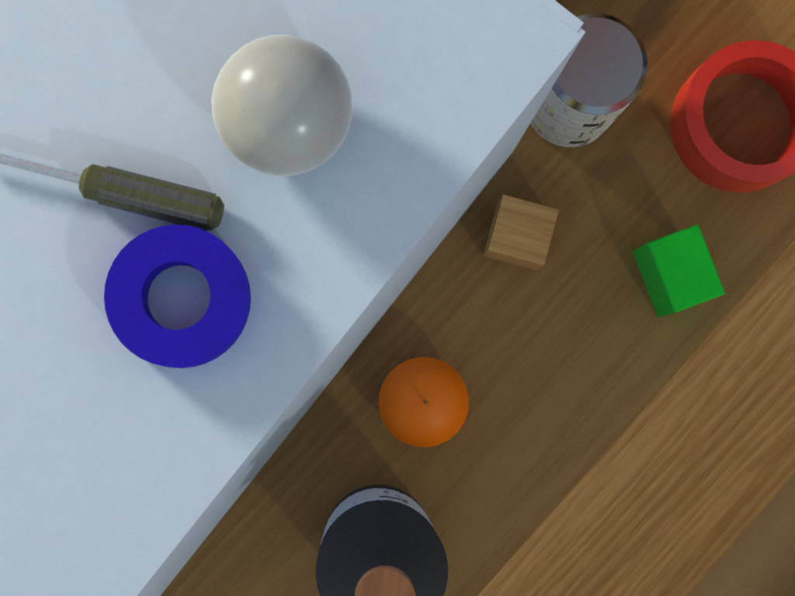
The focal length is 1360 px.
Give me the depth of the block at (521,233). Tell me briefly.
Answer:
I'd say 37.1 in.
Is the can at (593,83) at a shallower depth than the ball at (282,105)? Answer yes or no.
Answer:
No.
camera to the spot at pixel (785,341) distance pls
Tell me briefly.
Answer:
That's 73.2 in.
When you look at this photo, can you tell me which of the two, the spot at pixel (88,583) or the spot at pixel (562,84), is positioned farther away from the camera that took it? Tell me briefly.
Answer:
The spot at pixel (562,84), by depth.
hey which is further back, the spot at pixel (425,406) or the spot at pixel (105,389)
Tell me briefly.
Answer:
It would be the spot at pixel (425,406).
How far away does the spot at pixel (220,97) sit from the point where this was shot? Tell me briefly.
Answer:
Looks like 24.0 in.
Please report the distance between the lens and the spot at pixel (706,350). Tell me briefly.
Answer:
Maybe 73.1 in.
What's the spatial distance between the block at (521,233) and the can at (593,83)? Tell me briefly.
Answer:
Close to 4.9 in.
